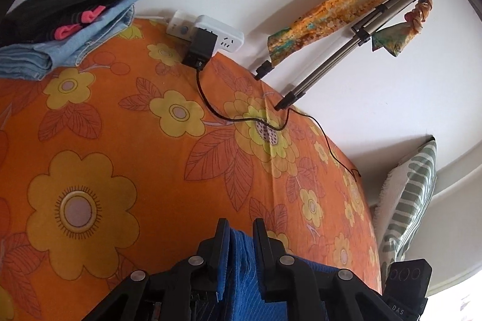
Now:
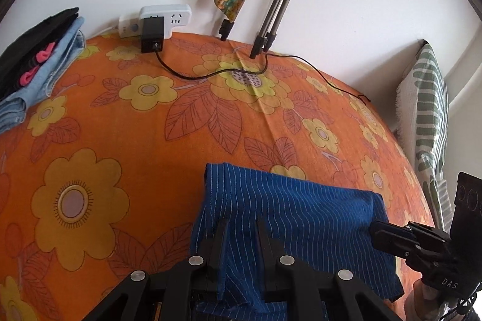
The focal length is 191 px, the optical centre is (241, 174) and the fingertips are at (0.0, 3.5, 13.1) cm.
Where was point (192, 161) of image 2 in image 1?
[203, 210]
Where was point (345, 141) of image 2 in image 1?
[328, 217]
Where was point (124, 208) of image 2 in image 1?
[132, 237]
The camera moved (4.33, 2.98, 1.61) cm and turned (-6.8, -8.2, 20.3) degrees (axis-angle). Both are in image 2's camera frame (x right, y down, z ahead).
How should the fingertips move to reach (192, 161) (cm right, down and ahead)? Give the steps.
In image 1: (203, 210)
Lens distortion: small
Corrected for the turn = (203, 210) rotated by (6.8, 8.2, -20.3) degrees = (241, 193)
Disparity in x = 241 - 192 = 49 px
Pixels from centre = 241 - 241 = 0 px
Depth = (focal length × move right - pixels from centre × move ahead) / disparity = (191 × 4.33 - 0 × 1.61) / 49 = (827.03 - 0) / 49 = 827.03 / 49 = 16.9 cm
Right of the camera = (x - centre x) × depth / focal length = (192 - 241) × 16.9 / 191 = -4.3 cm
Down from the camera = (y - centre y) × depth / focal length = (161 - 174) × 16.9 / 191 = -1.2 cm
From the fingertips = (right, down, depth) - fingertips = (-4.3, -1.2, 16.9) - (0.0, 3.5, 13.1) = (-4.3, -4.7, 3.8) cm
Would the fingertips close on that exact spot? no
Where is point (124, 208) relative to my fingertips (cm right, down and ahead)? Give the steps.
In image 1: (132, 237)
Lens distortion: too large to triangulate
Depth by eye ≈ 12.4 cm
Right of the camera ≈ -8.9 cm
Down from the camera ≈ 2.6 cm
From the fingertips = (right, down, depth) - fingertips = (-8.9, 2.6, 12.4) - (0.0, 3.5, 13.1) = (-8.9, -0.9, -0.7) cm
Would the fingertips close on that exact spot? no
